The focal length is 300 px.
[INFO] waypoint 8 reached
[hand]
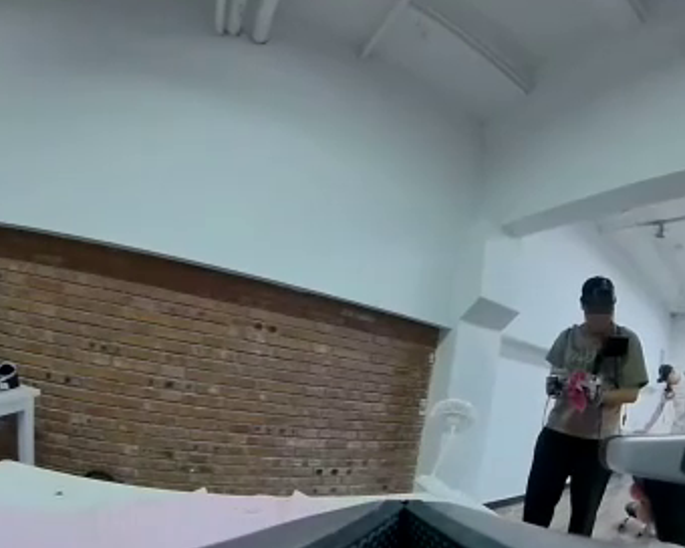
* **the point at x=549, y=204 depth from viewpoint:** 5.0 ft.
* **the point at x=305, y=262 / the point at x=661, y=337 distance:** 20.1 ft.
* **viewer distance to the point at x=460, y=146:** 7.1 ft.
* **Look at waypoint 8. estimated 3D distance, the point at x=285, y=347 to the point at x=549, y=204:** 5.5 ft.
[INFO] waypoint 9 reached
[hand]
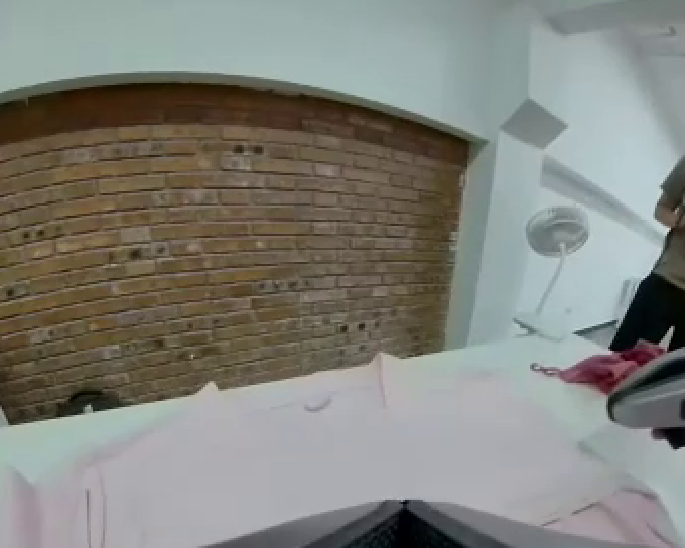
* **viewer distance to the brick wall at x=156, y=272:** 3.6 ft.
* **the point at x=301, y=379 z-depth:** 1.2 ft.
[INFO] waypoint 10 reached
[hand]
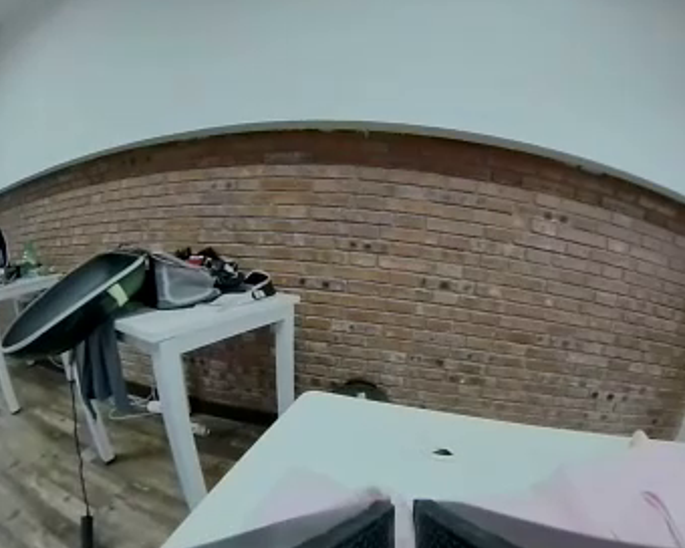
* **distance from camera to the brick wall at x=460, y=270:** 3.9 ft.
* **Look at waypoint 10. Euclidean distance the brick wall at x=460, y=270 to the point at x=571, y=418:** 3.0 ft.
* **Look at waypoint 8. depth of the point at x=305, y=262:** 5.2 ft.
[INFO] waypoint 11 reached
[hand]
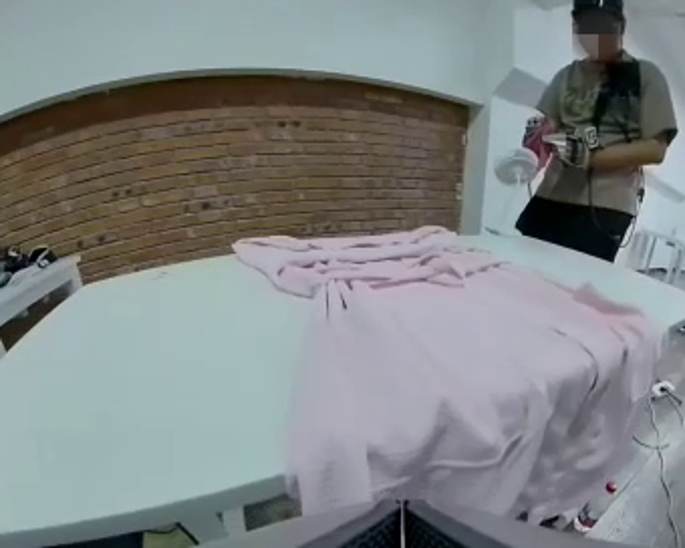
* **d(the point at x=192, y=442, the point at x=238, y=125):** 5.1 ft.
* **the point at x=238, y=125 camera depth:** 4.7 ft.
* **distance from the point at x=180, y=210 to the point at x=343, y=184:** 2.7 ft.
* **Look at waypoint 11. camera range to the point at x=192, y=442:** 0.5 ft.
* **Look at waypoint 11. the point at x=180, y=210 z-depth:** 4.6 ft.
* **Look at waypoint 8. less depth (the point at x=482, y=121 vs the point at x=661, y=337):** The point at x=482, y=121.
